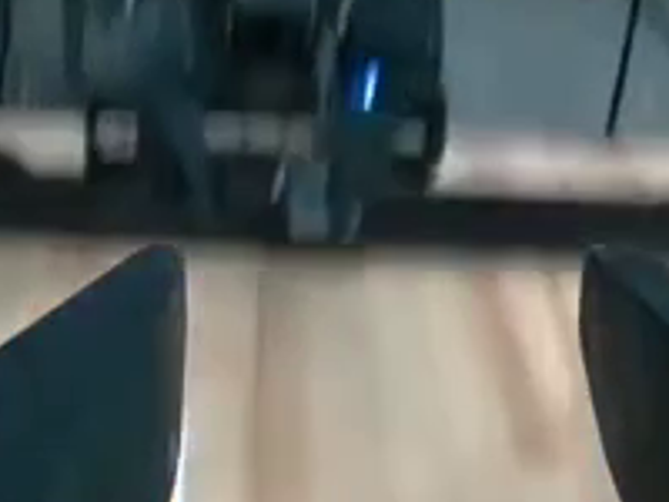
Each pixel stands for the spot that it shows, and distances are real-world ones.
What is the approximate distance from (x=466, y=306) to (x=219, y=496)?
233 millimetres

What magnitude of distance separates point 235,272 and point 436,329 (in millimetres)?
140

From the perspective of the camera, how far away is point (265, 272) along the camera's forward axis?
0.745 m

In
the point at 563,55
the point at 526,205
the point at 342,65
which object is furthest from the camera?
the point at 563,55

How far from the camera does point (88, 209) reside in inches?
29.70

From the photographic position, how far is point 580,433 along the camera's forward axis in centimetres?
63.7

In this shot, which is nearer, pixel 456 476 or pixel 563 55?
pixel 456 476

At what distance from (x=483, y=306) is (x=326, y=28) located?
0.258 metres

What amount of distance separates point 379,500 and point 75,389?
1.709 feet

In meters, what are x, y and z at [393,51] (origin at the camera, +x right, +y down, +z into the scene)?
(0.030, -0.105, 0.568)

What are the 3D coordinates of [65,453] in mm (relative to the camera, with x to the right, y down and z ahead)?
(-17, 12, 69)

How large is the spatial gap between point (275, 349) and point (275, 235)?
113 mm

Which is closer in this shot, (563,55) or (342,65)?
(342,65)

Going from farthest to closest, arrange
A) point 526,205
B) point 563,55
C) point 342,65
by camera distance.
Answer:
point 563,55, point 526,205, point 342,65

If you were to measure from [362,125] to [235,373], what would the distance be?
0.171m

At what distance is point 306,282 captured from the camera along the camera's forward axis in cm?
74.2

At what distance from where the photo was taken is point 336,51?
55.8cm

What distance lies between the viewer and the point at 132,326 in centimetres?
8.7

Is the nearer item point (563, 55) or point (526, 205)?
point (526, 205)

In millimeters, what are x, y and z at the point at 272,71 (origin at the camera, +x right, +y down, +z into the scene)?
(-33, -94, 563)

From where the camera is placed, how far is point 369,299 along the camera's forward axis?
730 mm

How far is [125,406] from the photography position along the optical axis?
8.3 centimetres

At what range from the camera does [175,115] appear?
560 millimetres
